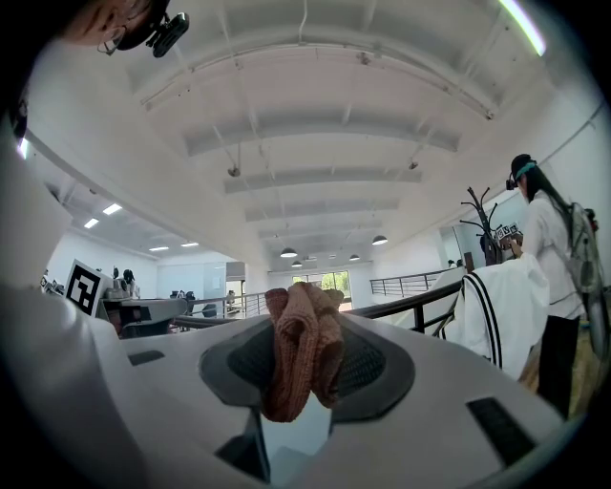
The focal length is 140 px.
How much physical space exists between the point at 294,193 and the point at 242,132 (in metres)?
2.153

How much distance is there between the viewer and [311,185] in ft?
12.037

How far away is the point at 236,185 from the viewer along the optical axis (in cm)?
335.0

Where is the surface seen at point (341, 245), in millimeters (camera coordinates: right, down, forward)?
(1629, 135, 6852)

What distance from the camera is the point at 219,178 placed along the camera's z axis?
294.4 cm

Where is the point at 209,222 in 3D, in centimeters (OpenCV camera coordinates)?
(-230.7, -49.7, 299.8)

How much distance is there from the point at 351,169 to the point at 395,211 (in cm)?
259.3

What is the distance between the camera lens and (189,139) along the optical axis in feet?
5.857

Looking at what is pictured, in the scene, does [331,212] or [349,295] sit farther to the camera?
[349,295]

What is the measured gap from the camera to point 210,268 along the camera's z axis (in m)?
4.990

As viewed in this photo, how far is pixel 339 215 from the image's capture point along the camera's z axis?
4890 mm

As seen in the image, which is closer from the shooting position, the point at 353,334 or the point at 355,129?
the point at 353,334

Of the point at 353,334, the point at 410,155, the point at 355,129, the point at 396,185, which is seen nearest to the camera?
the point at 353,334

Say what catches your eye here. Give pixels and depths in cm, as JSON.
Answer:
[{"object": "cloth", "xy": [298, 349], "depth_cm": 7.3}]

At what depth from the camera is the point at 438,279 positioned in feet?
7.478

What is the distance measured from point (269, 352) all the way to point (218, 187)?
13.247 ft

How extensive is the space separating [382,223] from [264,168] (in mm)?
4765

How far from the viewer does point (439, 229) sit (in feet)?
10.632
